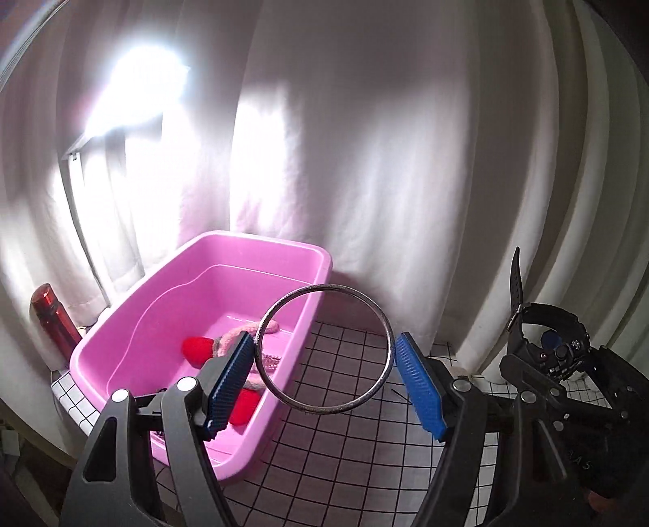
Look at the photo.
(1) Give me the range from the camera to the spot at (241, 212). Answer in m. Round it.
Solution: ~0.40 metres
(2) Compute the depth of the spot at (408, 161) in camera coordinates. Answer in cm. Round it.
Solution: ~33 centimetres
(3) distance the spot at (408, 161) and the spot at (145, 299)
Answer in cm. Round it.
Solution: ~44 centimetres
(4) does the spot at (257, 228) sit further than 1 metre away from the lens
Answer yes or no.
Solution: no
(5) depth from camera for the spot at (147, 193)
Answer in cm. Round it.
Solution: ~42 centimetres
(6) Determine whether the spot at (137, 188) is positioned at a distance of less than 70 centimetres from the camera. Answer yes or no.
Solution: yes
